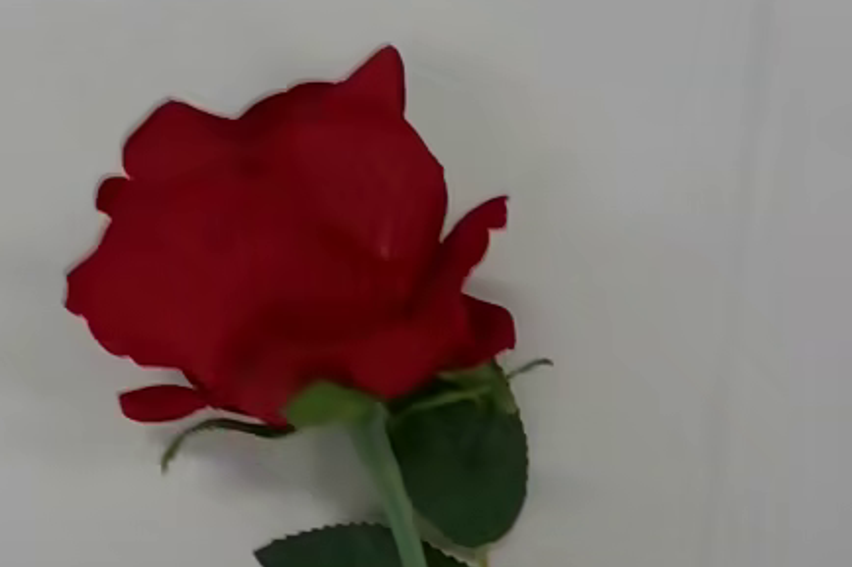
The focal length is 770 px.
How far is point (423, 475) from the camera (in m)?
0.183
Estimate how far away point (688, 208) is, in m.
0.210
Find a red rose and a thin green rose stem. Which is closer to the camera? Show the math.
Red rose: pixel (258, 257), depth ≈ 13.0 cm
Thin green rose stem: pixel (372, 442), depth ≈ 16.2 cm
Compare the depths: 13.0 < 16.2
Closer: red rose
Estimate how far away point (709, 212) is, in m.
0.210
